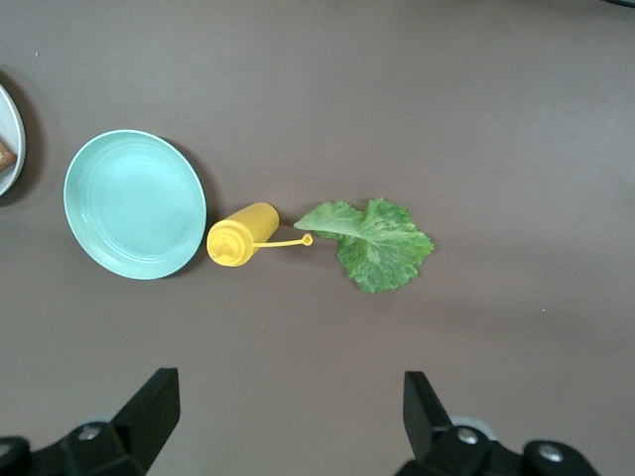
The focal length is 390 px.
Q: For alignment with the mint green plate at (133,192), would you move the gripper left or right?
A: left
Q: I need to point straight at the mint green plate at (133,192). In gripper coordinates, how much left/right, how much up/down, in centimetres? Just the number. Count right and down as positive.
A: [-23.9, -8.1]
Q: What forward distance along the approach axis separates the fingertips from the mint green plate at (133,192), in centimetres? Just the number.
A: 36.9
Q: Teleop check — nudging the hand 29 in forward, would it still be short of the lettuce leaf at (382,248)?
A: nope
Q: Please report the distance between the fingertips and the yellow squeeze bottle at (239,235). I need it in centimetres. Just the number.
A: 22.3
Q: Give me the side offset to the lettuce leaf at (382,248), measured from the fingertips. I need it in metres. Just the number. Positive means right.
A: +0.092
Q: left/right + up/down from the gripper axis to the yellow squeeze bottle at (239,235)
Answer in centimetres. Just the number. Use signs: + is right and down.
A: [-6.4, -4.0]
